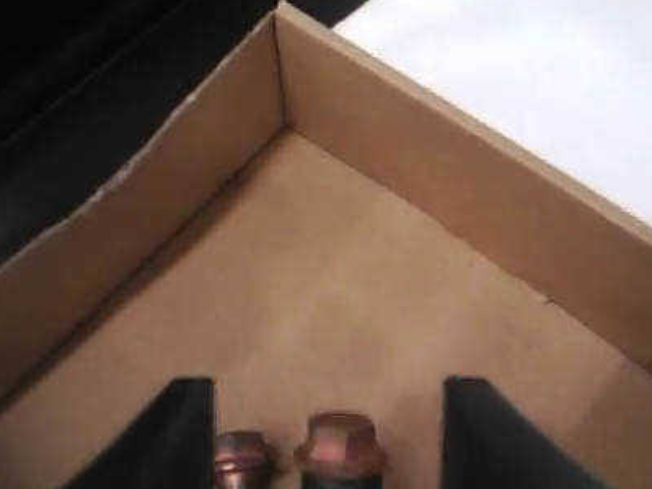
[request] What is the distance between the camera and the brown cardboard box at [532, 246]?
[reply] about 20.7 cm
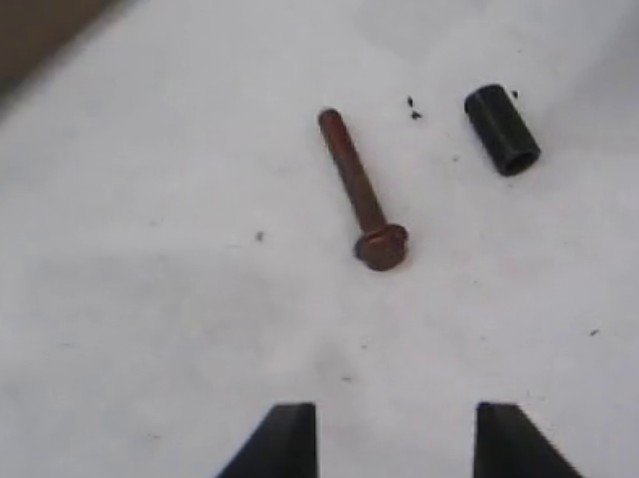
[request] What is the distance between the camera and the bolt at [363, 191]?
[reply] about 27.8 cm
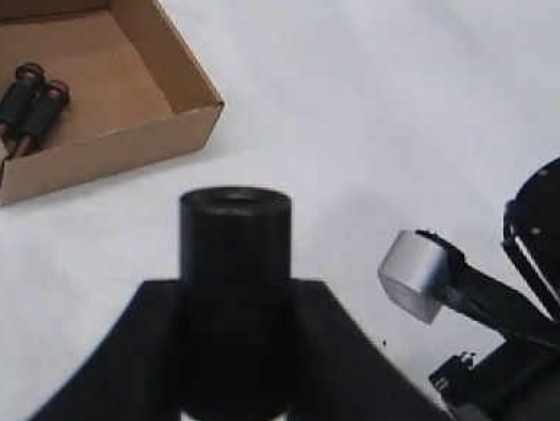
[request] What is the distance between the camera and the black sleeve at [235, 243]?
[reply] about 10.7 cm
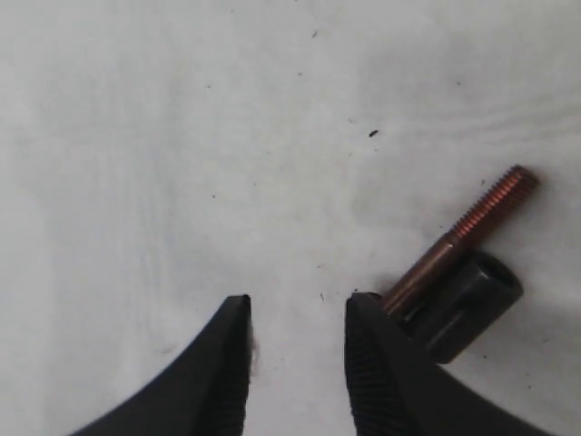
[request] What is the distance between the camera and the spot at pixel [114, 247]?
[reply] about 23.5 cm
